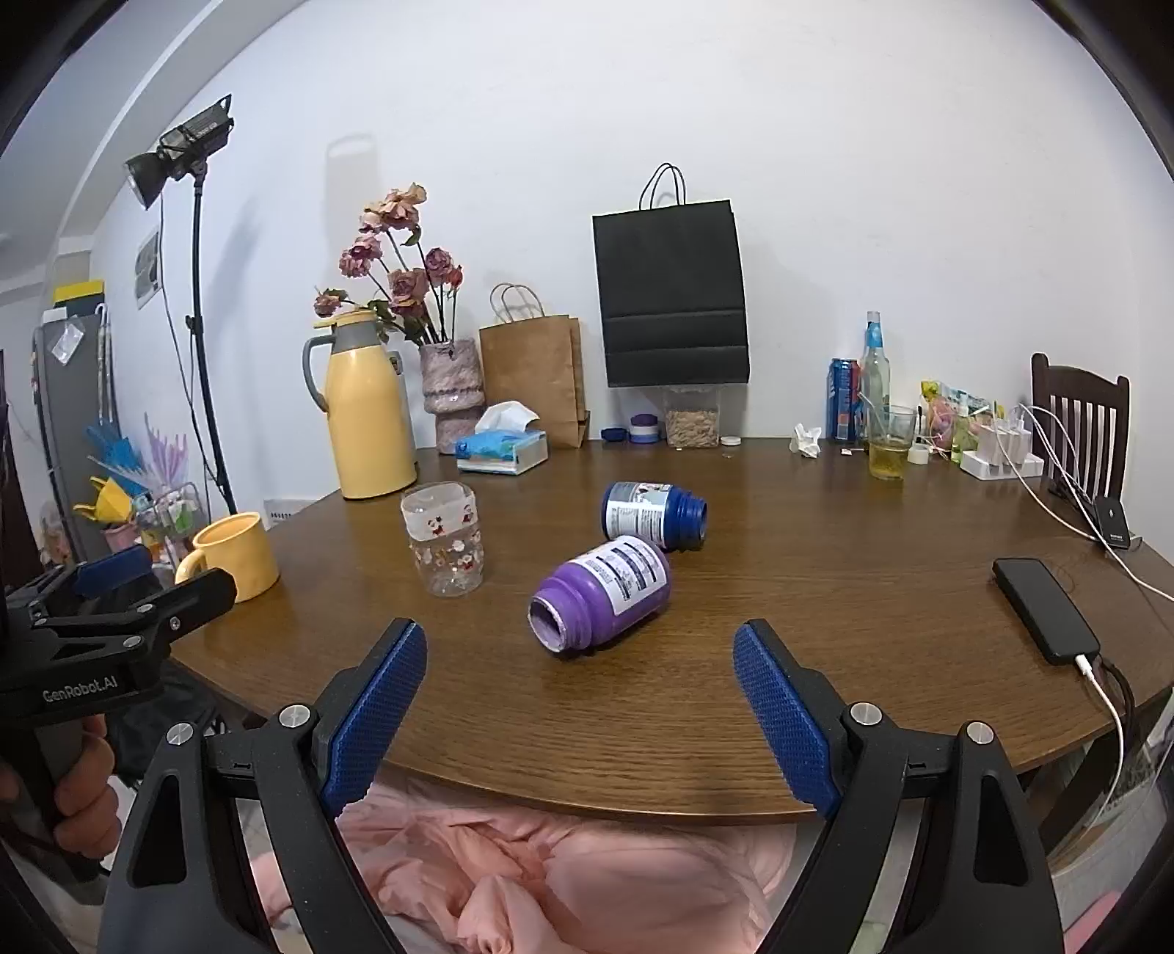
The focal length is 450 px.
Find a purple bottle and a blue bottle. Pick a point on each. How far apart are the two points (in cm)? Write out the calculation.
Purple bottle: pixel (604, 591), depth ≈ 29.0 cm
Blue bottle: pixel (653, 514), depth ≈ 41.8 cm
Difference in the image plane ≈ 6.9 cm
Depth difference = 41.8 - 29.0 = 12.8 cm
Straight-line distance = √(difference in the image plane² + depth difference²) = √(6.9² + 12.8²) = 14.5 cm
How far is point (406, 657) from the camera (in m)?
0.098
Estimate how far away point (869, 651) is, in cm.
25.9
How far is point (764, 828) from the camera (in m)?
0.184
